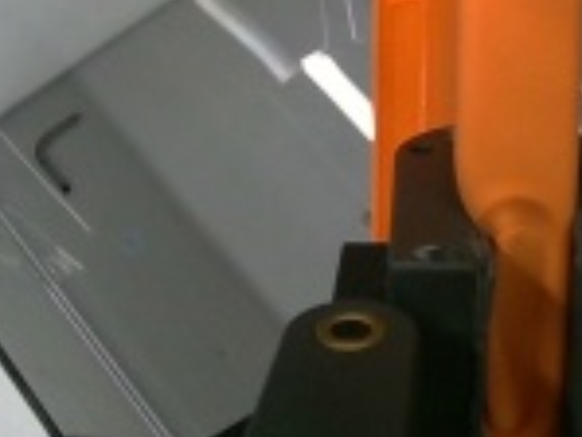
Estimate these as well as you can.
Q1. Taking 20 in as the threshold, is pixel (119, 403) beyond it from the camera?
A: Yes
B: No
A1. B: No

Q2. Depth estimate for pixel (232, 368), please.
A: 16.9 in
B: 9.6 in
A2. B: 9.6 in

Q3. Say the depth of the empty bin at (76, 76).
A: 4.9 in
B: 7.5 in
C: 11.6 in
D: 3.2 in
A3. C: 11.6 in

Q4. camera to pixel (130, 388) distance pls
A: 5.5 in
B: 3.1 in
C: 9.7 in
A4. C: 9.7 in

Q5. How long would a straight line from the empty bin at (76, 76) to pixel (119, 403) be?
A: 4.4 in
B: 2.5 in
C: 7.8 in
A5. A: 4.4 in

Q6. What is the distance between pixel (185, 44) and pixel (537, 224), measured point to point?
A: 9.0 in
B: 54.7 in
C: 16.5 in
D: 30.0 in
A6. A: 9.0 in

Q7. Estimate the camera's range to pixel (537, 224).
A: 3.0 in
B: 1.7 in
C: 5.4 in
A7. A: 3.0 in

